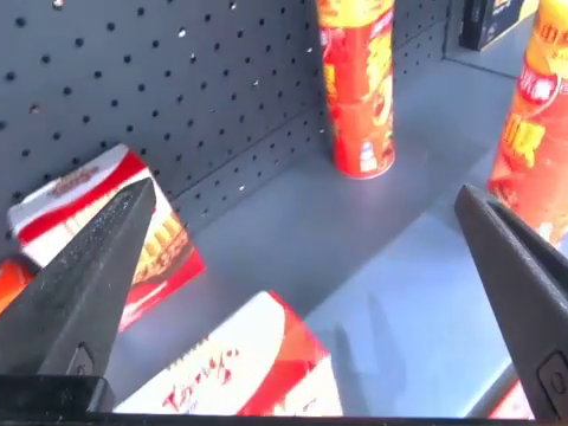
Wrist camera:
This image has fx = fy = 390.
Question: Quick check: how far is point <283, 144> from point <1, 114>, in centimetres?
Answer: 25.7 cm.

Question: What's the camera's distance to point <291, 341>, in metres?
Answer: 0.167 m.

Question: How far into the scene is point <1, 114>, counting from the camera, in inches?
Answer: 10.0 in.

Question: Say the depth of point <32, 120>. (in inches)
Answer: 10.5 in.

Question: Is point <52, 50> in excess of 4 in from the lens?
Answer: Yes.

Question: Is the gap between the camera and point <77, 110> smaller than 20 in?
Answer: Yes.

